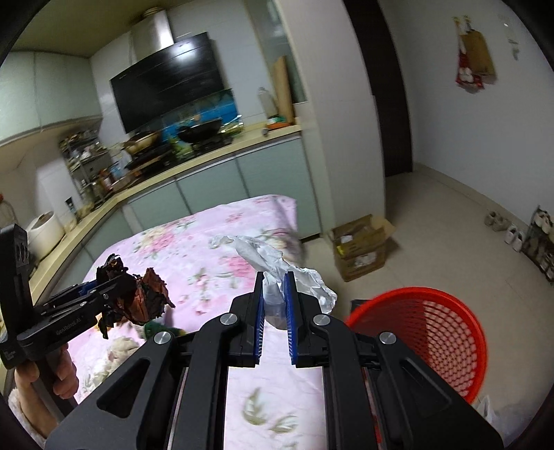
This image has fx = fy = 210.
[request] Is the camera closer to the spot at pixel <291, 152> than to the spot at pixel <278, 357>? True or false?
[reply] False.
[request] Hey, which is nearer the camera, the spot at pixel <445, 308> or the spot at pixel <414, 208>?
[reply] The spot at pixel <445, 308>.
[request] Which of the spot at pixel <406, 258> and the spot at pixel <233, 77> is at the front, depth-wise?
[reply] The spot at pixel <406, 258>.
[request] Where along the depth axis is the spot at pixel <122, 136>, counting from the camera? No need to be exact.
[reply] 1.30 m.
